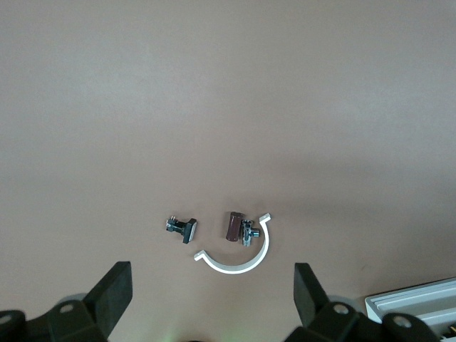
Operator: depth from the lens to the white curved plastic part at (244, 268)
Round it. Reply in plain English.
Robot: Depth: 64 cm.
